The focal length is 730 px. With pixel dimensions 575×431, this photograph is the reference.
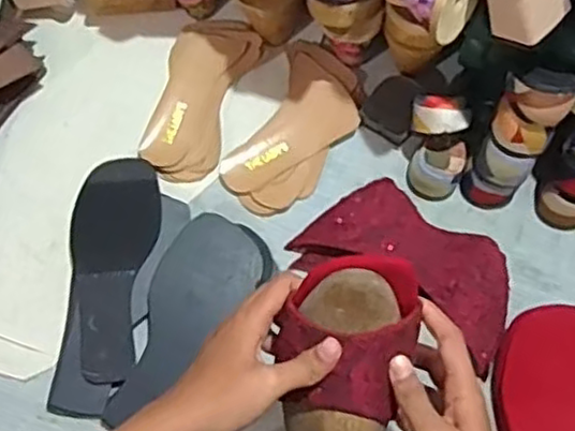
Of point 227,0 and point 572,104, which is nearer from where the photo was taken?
point 572,104

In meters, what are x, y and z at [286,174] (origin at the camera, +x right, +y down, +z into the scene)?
(-0.001, -0.041, 0.720)

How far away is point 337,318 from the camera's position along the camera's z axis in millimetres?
439

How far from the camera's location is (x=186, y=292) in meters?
0.671

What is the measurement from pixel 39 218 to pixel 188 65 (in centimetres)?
21.2

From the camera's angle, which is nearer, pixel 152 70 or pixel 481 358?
pixel 481 358

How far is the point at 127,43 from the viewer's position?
0.756 metres

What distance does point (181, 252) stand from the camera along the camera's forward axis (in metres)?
0.680

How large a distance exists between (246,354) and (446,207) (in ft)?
1.137

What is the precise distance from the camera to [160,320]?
660 mm

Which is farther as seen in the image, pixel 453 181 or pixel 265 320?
pixel 453 181

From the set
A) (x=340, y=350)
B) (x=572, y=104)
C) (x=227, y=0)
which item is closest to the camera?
(x=340, y=350)

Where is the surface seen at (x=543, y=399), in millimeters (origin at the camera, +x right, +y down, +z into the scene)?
(215, 155, 616)

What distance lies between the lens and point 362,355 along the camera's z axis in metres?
0.445

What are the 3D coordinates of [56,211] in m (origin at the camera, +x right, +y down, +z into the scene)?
(-0.221, -0.004, 0.688)

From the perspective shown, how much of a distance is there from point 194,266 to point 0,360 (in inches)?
7.64

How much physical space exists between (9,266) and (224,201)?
21.2 centimetres

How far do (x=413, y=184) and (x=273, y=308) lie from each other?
307 mm

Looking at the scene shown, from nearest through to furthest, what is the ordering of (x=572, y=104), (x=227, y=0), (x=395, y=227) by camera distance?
1. (x=572, y=104)
2. (x=395, y=227)
3. (x=227, y=0)

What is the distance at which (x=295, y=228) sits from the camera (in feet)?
2.325

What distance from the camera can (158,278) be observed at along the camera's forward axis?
669 mm

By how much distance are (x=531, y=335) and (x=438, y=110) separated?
0.217m

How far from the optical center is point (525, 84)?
611mm
